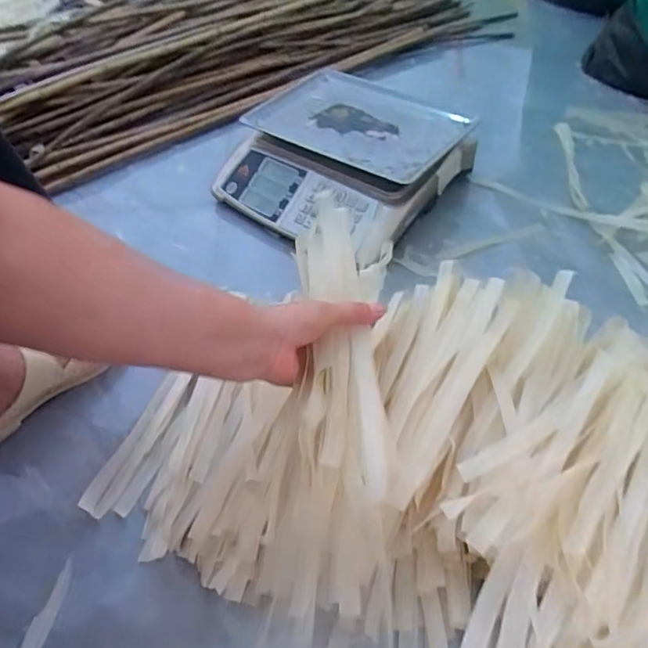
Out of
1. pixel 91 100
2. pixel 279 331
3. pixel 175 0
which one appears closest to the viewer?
pixel 279 331

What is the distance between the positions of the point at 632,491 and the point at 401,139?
0.63m

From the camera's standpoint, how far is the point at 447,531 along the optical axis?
460mm

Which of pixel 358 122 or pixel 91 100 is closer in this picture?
pixel 358 122

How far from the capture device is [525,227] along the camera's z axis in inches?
32.93

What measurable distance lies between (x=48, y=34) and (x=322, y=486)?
128.2cm

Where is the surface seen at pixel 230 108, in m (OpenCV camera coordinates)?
(-0.194, -0.448, 1.081)

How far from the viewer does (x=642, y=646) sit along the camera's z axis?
392 millimetres

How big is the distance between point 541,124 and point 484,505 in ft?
3.15

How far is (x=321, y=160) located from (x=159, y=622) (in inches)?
25.56

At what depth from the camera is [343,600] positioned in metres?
0.43

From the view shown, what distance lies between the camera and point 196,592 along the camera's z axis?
50.3 centimetres

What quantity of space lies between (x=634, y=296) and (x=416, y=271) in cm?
30.9

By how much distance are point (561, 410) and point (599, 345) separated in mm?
104

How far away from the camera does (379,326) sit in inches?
25.45

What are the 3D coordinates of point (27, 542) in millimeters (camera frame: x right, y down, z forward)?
(-310, 229, 543)

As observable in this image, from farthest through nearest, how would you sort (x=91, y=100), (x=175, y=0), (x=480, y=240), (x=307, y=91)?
(x=175, y=0), (x=91, y=100), (x=307, y=91), (x=480, y=240)

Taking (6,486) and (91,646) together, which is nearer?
(91,646)

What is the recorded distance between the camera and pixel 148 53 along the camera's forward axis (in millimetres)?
1148

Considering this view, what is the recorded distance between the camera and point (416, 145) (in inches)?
33.14

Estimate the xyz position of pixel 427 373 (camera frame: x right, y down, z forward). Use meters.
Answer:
(0.108, 0.052, 0.544)

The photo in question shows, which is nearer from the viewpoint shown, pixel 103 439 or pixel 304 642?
pixel 304 642

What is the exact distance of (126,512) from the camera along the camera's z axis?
552mm
